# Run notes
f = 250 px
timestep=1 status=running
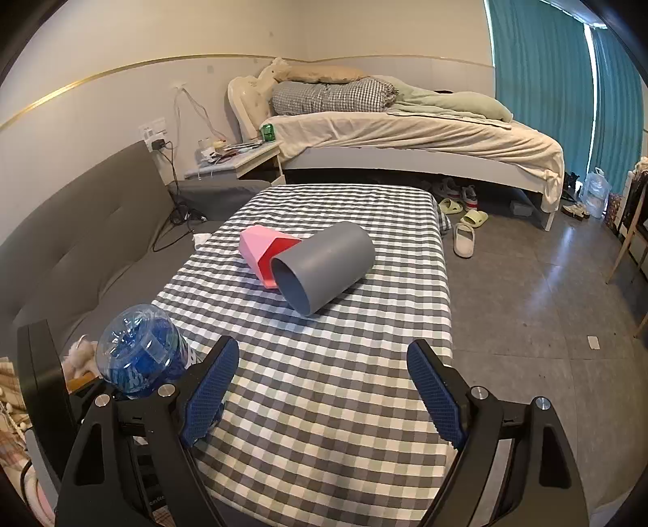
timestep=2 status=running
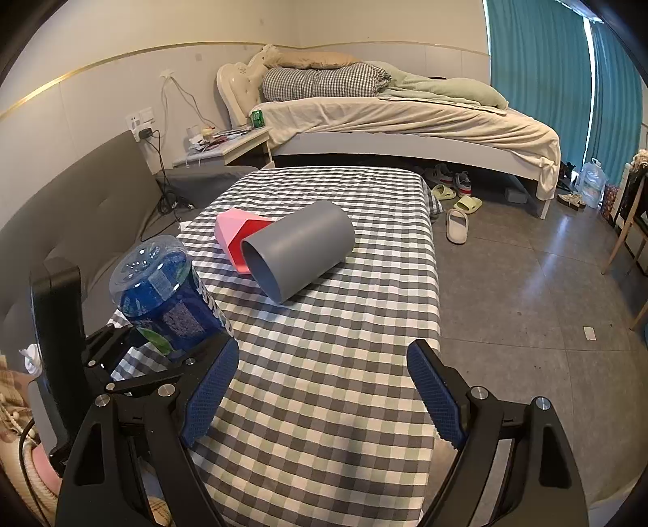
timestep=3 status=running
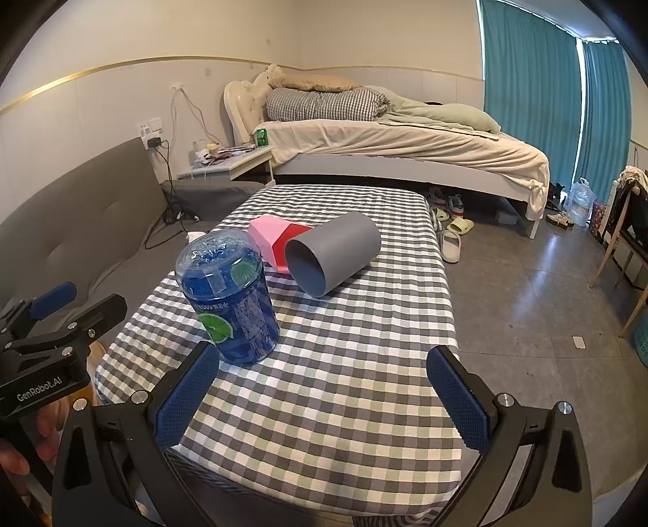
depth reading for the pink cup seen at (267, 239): 11.4 inches
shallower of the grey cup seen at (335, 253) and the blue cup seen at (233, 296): The blue cup
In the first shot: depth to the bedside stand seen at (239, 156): 44.8 inches
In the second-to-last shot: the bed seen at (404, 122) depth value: 44.3 inches
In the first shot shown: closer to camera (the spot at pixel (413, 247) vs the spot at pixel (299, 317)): The spot at pixel (299, 317)
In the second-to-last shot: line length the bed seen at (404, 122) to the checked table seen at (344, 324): 51.8 inches
